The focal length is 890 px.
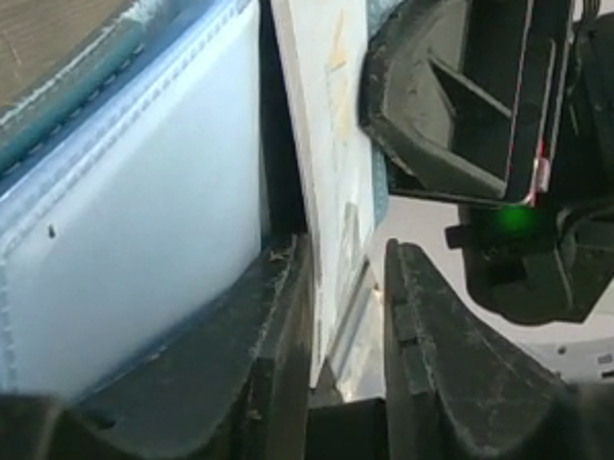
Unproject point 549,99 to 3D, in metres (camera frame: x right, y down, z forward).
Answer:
(0.071, -0.038, 0.255)

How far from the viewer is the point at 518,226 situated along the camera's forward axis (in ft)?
1.187

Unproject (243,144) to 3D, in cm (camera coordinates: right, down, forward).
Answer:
(-0.9, -1.2, 12.6)

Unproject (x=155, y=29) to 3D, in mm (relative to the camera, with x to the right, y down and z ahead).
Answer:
(-18, -25, 107)

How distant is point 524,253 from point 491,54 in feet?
0.431

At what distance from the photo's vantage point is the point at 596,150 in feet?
1.125

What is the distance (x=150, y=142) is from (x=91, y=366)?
0.080 feet

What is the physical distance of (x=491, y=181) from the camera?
23.5cm

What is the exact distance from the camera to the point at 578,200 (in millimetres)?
357

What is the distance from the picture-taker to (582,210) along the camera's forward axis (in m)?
0.359

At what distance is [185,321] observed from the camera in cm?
11.9

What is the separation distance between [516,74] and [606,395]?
221 millimetres

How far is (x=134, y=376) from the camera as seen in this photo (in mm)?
89

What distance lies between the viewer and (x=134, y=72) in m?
0.101

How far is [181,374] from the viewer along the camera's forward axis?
0.290 ft
